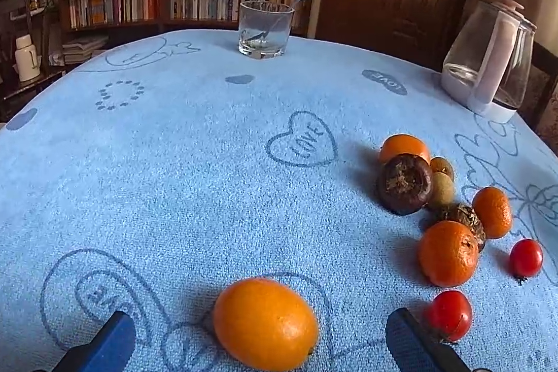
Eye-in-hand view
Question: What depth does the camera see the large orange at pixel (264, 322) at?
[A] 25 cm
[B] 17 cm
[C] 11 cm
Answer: [C] 11 cm

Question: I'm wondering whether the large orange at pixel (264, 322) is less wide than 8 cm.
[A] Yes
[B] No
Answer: [A] Yes

